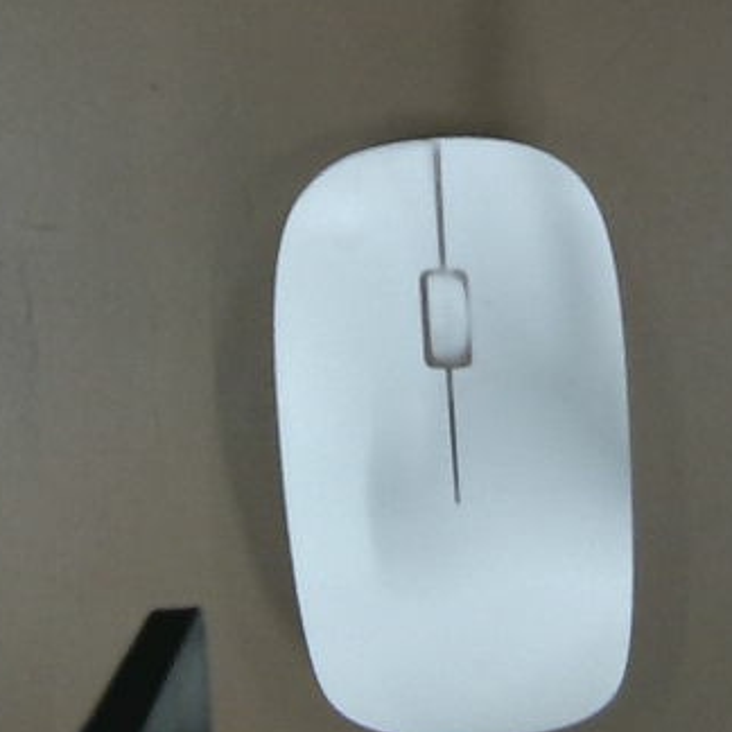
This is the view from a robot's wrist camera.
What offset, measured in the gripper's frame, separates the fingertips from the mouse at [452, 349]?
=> Left by 1.0 centimetres, then up by 4.1 centimetres, then forward by 1.3 centimetres
